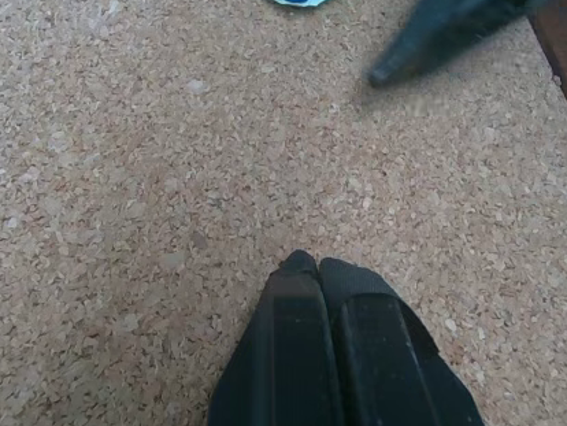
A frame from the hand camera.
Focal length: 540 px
(1) At what distance from the camera does pixel [202, 89] appear? Report lengths in millimetres. Tell me briefly.
Solution: About 129 millimetres from the camera.
(2) From the camera's point of view, which is nearer: pixel [267, 155] or pixel [475, 422]? Tell me briefly.
Solution: The closer one is pixel [475, 422].
(3) Please tell me the depth of pixel [81, 263] as seen from the camera. Report lengths in millimetres. Tell me briefly.
Solution: Close to 102 millimetres.
(4) Which one's nearer, pixel [530, 206] or pixel [384, 311]? Tell me briefly.
Solution: Pixel [384, 311] is closer.
(5) How far away does pixel [281, 230] sit from the point where this was shot? Report lengths in millimetres. Tell me briefly.
Solution: I'd estimate 110 millimetres.
